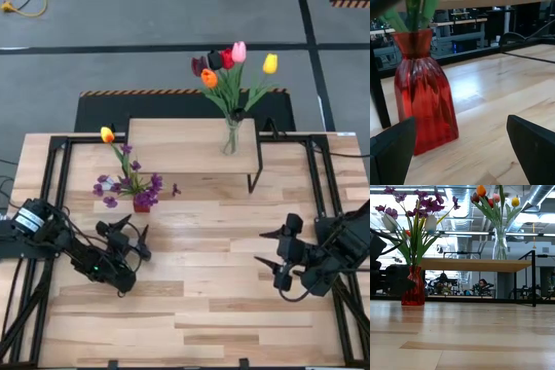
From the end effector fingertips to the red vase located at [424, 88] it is 5.2 cm.
